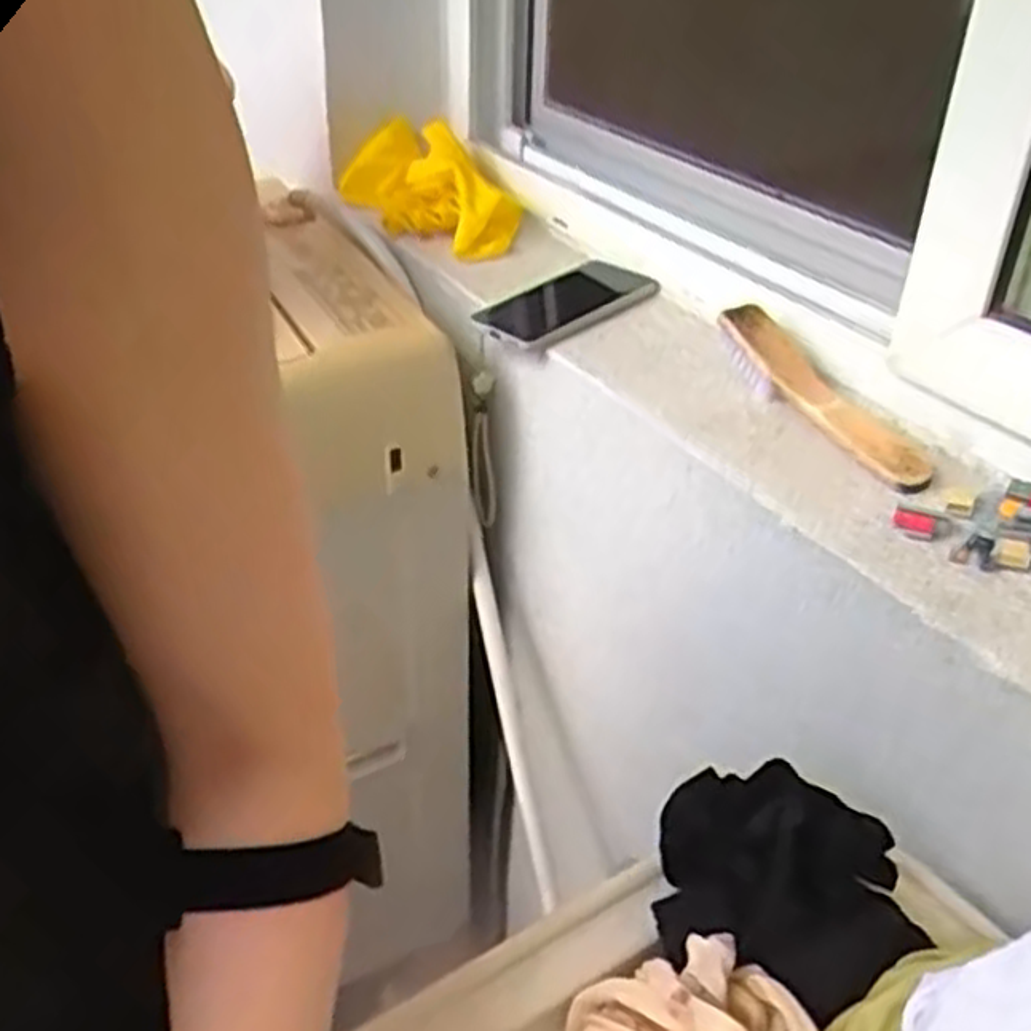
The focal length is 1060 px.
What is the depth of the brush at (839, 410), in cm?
73.0
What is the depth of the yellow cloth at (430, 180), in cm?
104.4
